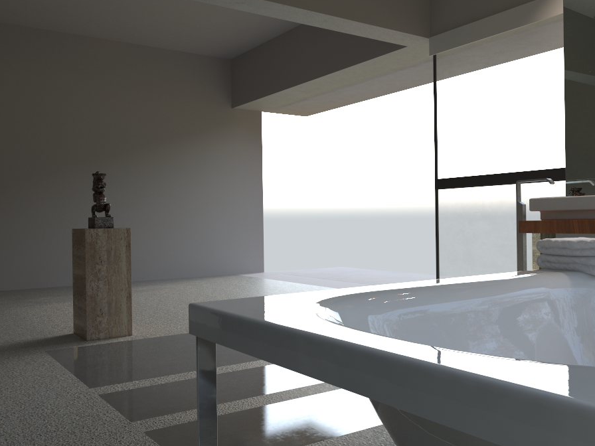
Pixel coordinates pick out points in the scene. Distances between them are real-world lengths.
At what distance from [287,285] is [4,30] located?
14.1 ft

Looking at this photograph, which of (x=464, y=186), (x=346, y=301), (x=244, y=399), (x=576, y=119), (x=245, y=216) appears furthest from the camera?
(x=245, y=216)

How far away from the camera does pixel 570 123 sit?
4.12 meters

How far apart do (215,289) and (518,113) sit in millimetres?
4120

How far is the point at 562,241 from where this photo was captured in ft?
8.00

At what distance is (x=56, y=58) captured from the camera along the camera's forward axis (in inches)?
271

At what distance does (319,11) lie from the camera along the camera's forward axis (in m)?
4.49

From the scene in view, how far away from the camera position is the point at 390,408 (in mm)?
1277

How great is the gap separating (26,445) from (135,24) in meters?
5.71

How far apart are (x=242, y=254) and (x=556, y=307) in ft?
20.7

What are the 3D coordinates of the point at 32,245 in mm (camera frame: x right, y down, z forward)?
(-3041, 263, 6714)

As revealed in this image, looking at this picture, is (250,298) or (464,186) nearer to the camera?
(250,298)

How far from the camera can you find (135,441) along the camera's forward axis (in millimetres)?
1946

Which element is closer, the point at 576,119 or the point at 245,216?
the point at 576,119

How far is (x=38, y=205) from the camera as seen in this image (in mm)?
6759

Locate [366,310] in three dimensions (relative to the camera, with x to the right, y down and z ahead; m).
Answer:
(0.20, 0.25, 1.70)

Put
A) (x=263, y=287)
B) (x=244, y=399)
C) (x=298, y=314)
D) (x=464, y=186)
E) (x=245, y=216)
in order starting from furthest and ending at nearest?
(x=245, y=216) > (x=263, y=287) > (x=464, y=186) > (x=244, y=399) > (x=298, y=314)

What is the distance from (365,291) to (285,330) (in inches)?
26.0

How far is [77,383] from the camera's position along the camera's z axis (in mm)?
2671

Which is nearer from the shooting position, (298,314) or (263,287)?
(298,314)

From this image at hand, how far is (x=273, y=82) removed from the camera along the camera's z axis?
23.9 ft

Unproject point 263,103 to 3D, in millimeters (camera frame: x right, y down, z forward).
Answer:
(-457, -1600, 7857)

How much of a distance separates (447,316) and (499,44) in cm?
972
